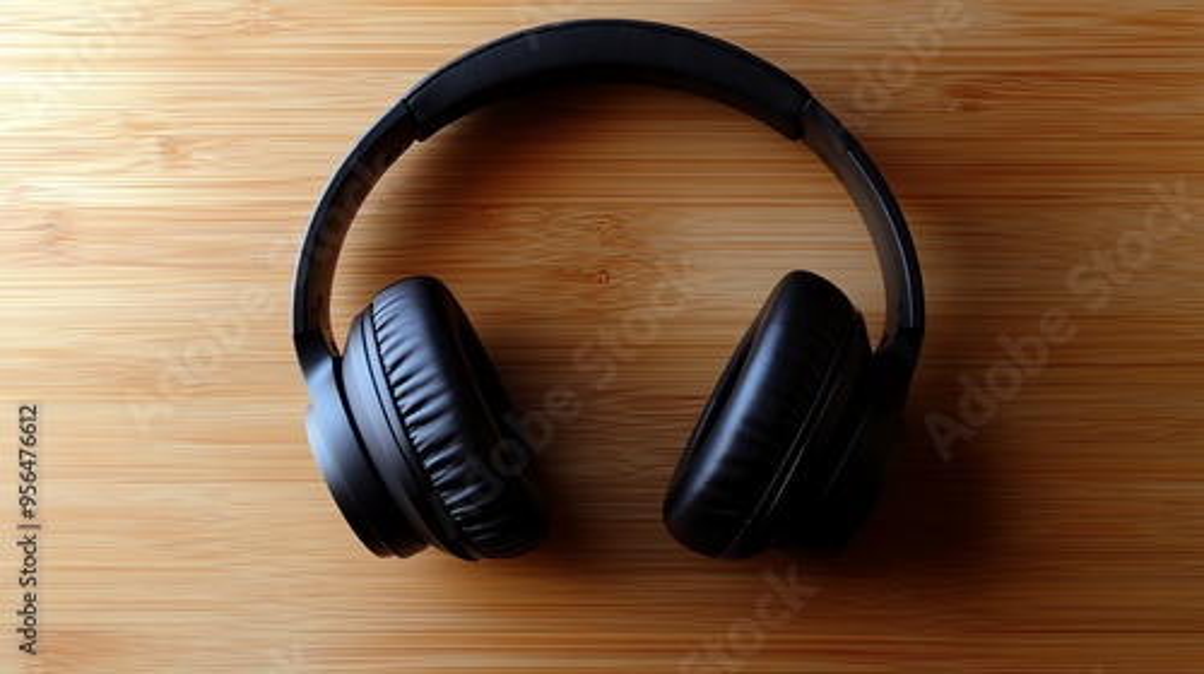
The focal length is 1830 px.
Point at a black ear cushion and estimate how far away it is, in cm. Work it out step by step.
Location: (766, 412)
Opposite edges: (689, 547), (836, 290)
Size in the image = sqrt((836 - 689)^2 + (547 - 290)^2) = 296 px
Actual size: about 8.5 cm
Depth = focal length * actual size / size in the image = 1830 * 8.5 / 296 = 52.6 cm
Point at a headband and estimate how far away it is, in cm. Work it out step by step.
Location: (605, 63)
Opposite edges: (345, 160), (856, 140)
Size in the image = sqrt((856 - 345)^2 + (160 - 140)^2) = 511 px
Actual size: about 15.3 cm
Depth = focal length * actual size / size in the image = 1830 * 15.3 / 511 = 54.8 cm
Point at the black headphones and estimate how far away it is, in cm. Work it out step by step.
Location: (451, 391)
Opposite edges: (297, 347), (923, 328)
Size in the image = sqrt((923 - 297)^2 + (347 - 328)^2) = 626 px
Actual size: about 18.2 cm
Depth = focal length * actual size / size in the image = 1830 * 18.2 / 626 = 53.2 cm
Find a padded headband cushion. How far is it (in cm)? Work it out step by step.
Location: (608, 63)
Opposite edges: (420, 83), (810, 97)
Size in the image = sqrt((810 - 420)^2 + (97 - 83)^2) = 390 px
Actual size: about 11.7 cm
Depth = focal length * actual size / size in the image = 1830 * 11.7 / 390 = 54.9 cm
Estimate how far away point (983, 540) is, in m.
0.588
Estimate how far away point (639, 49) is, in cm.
55.0
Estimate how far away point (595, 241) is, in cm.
59.3
